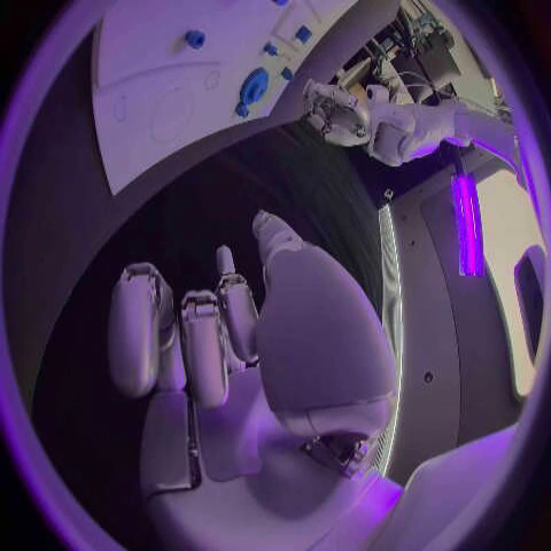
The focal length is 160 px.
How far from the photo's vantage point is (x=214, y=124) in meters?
0.204

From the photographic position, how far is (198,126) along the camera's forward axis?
17.6 centimetres
